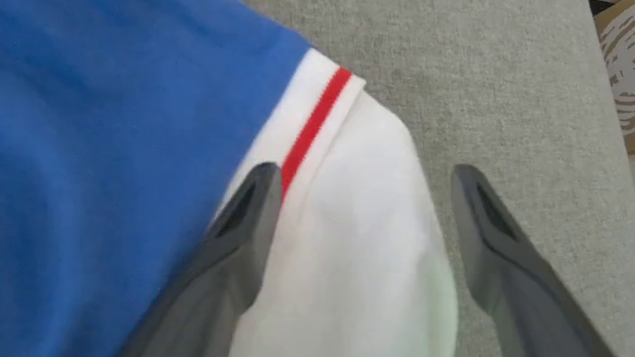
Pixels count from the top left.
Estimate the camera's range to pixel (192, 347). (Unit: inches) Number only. 2.9
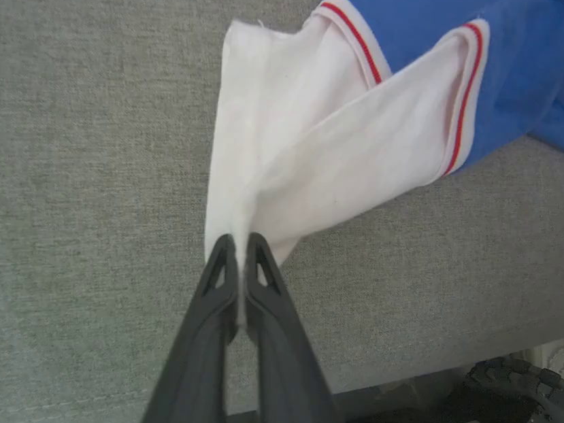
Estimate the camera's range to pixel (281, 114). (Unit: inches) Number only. 5.3
